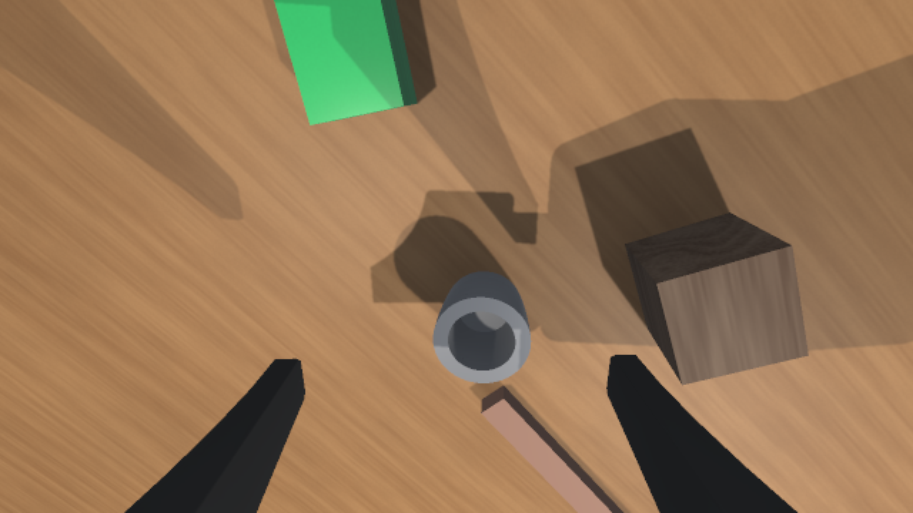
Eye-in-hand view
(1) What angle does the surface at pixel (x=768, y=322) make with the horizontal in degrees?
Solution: Approx. 0°
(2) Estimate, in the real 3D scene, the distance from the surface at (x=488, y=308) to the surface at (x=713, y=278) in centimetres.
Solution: Approx. 6 centimeters
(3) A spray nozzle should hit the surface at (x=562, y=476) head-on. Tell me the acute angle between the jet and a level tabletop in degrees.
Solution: Approx. 90°
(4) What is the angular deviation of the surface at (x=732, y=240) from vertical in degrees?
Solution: Approx. 0°
